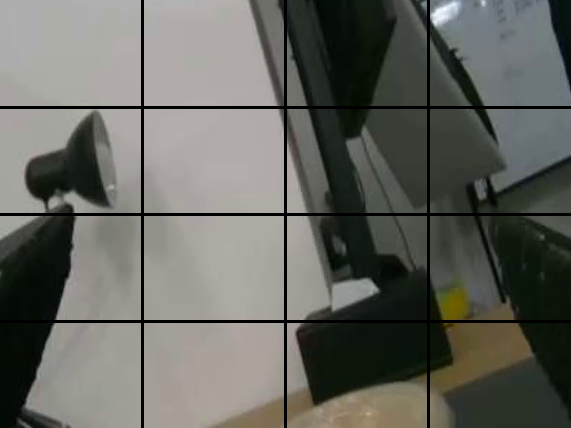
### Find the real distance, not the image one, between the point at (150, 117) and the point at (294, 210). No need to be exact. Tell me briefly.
The distance separating the point at (150, 117) and the point at (294, 210) is roughly 32 cm.

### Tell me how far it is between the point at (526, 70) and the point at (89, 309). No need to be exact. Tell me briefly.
The 3D distance between the point at (526, 70) and the point at (89, 309) comes to 242 cm.

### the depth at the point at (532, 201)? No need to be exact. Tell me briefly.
The point at (532, 201) appears at a camera distance of 270 cm.

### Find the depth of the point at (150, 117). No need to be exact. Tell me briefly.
Relative to the camera, the point at (150, 117) sits at a depth of 91 cm.

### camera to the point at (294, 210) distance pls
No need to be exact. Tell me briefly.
The point at (294, 210) is at a depth of 89 cm.

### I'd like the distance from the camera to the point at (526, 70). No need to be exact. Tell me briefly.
Looking through the camera, the point at (526, 70) is about 257 cm away.

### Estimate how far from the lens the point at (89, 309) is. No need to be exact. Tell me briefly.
The point at (89, 309) sits 94 cm from the camera.

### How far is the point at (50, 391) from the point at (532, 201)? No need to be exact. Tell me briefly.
The distance of the point at (50, 391) from the point at (532, 201) is about 255 cm.

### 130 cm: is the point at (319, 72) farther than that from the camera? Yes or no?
No

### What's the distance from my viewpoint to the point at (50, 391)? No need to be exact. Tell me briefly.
The camera sees the point at (50, 391) at a depth of 95 cm.

